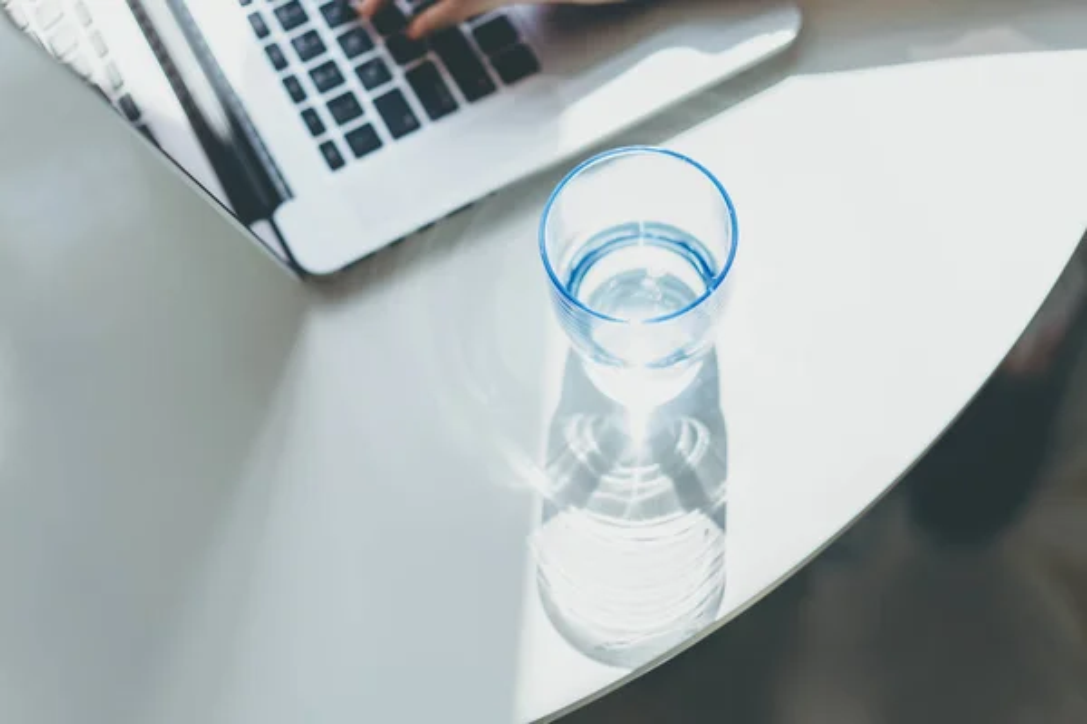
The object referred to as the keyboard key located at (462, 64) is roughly 36 mm long.
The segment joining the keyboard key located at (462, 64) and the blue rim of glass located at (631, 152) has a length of 105 mm.
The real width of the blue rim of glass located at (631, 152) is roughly 86 mm.
